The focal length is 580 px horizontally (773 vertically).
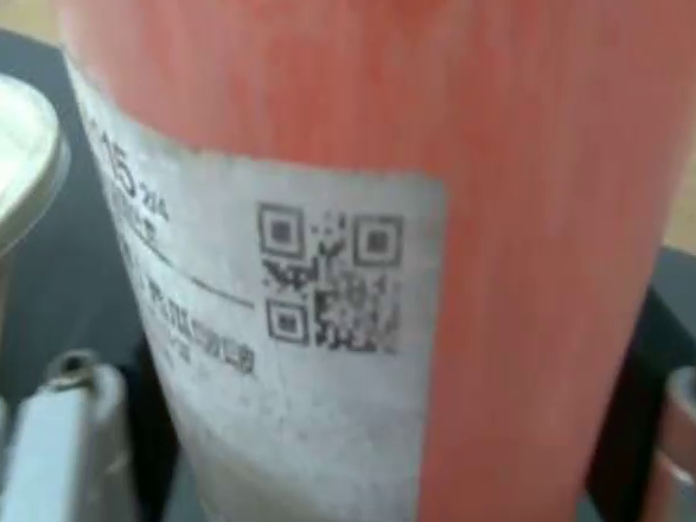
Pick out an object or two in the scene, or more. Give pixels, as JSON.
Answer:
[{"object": "cup", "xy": [370, 177]}]

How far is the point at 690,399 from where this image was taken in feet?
0.289

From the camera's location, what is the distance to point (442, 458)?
63 mm

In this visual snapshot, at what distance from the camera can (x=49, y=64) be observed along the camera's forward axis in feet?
1.258

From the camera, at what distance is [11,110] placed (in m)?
0.196

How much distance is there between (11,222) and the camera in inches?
6.58
